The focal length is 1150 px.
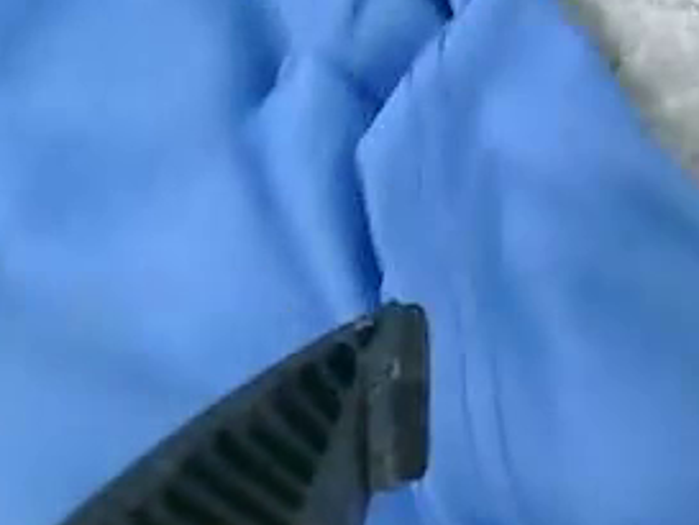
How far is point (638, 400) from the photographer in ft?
0.700

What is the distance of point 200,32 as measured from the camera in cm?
19.1

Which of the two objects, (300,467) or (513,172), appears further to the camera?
(513,172)

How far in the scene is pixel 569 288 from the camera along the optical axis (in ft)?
0.675

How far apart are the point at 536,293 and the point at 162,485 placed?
116 millimetres

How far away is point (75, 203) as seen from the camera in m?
0.199

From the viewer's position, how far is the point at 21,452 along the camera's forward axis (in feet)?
0.691

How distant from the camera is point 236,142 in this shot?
0.197 metres

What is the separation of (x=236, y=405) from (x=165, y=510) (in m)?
0.015

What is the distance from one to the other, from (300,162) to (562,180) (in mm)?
45

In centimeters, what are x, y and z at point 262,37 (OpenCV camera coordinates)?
(-1.4, -3.7, 19.2)

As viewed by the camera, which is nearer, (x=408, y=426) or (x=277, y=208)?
(x=408, y=426)

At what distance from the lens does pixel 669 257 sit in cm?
20.4

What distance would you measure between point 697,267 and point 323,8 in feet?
0.267

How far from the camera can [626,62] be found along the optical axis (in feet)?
0.641

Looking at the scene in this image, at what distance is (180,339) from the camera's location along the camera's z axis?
206 millimetres

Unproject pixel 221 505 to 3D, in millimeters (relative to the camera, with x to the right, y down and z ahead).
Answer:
(-10, 20, 101)

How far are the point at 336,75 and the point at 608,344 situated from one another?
0.229ft

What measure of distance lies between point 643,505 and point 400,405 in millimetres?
111

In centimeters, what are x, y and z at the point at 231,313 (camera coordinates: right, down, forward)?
(-2.0, 0.9, 20.5)

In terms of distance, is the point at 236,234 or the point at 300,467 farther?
the point at 236,234
